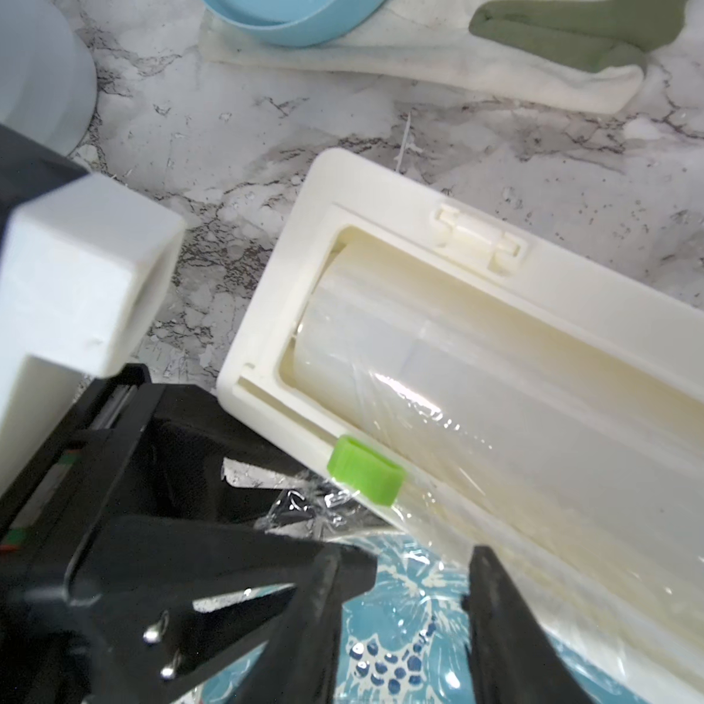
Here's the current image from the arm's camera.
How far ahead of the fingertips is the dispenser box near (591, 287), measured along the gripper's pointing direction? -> 4.0 cm.
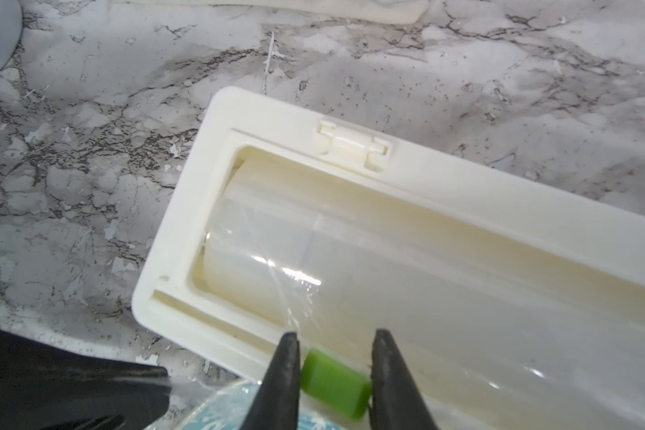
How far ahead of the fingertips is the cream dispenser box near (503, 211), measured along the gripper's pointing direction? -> 2.6 cm.
